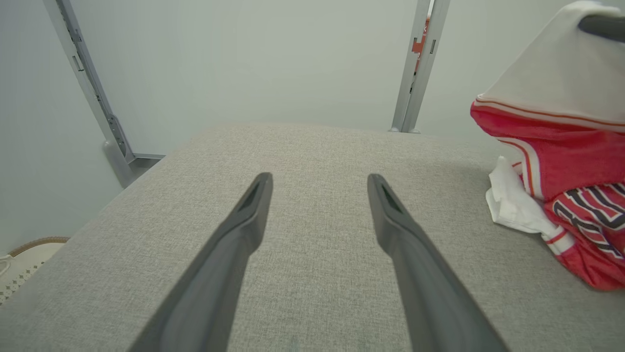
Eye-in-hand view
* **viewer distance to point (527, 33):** 23.3 inches.
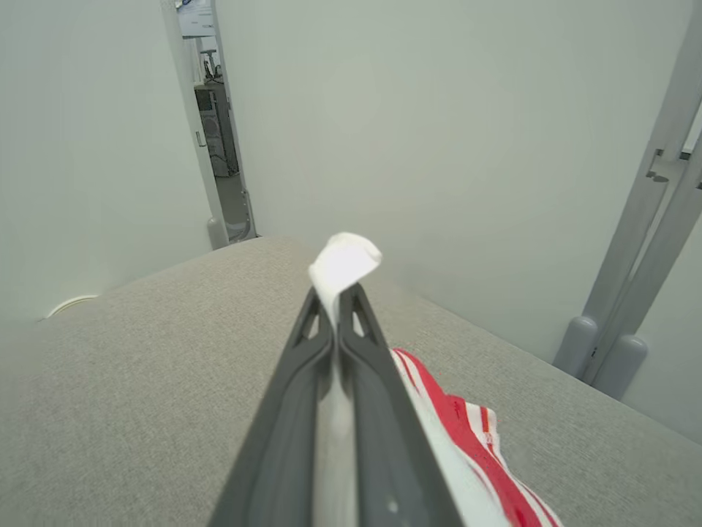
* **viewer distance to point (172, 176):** 32.7 inches.
